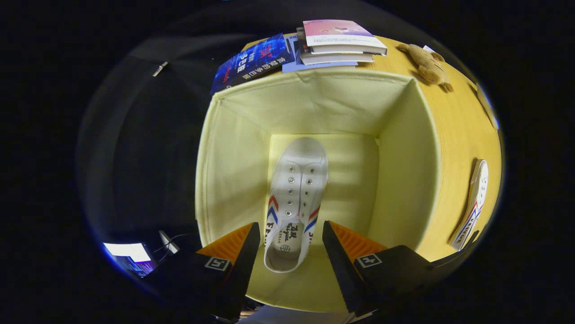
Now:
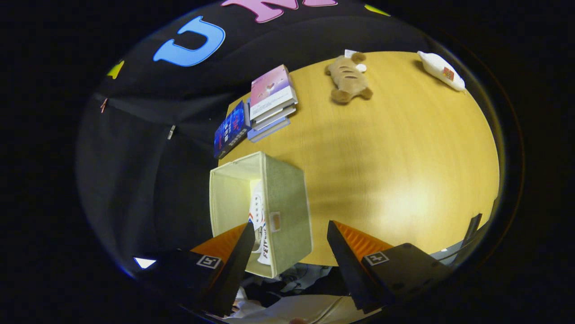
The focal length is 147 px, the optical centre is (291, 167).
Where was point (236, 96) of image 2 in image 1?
[259, 38]
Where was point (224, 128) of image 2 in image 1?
[239, 59]
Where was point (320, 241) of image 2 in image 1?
hidden
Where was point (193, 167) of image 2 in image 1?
[173, 113]
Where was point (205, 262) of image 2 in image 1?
on the gripper
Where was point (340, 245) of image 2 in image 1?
on the gripper
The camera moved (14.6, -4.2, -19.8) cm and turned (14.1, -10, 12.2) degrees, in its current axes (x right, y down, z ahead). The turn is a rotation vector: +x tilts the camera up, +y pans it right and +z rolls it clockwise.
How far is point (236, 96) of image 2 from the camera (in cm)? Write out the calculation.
In image 1: (259, 38)
Lens distortion: too large to triangulate
Estimated depth ~ 77.2 cm
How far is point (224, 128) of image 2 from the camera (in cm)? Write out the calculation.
In image 1: (239, 59)
Lens distortion: too large to triangulate
Estimated depth ~ 59.3 cm
